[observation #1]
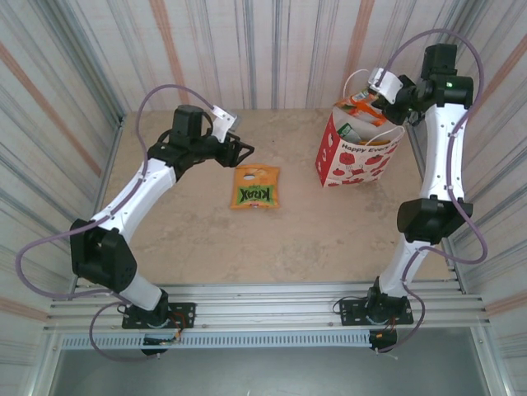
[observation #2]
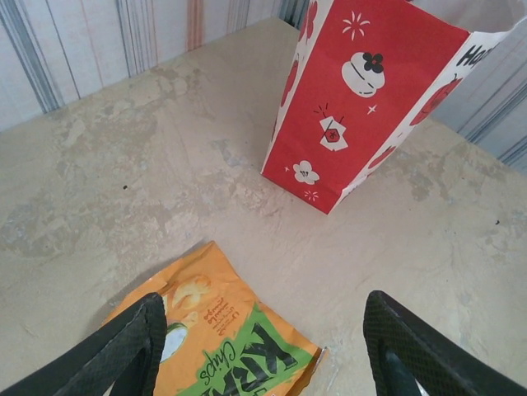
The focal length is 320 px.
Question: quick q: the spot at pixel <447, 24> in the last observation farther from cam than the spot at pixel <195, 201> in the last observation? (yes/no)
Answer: No.

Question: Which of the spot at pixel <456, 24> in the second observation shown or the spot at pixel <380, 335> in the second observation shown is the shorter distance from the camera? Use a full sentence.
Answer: Checking the spot at pixel <456, 24> in the second observation shown against the spot at pixel <380, 335> in the second observation shown, the one with less depth is the spot at pixel <380, 335> in the second observation shown.

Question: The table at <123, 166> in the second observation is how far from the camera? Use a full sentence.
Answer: The table at <123, 166> in the second observation has a depth from the camera of 41.9 cm.

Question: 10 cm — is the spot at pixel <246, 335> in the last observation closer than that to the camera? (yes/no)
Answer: No.

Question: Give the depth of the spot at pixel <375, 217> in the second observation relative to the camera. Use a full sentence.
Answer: The estimated depth of the spot at pixel <375, 217> in the second observation from the camera is 45.5 cm.

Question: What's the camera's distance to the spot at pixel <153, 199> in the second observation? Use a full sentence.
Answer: In camera coordinates, the spot at pixel <153, 199> in the second observation has a depth of 40.0 cm.

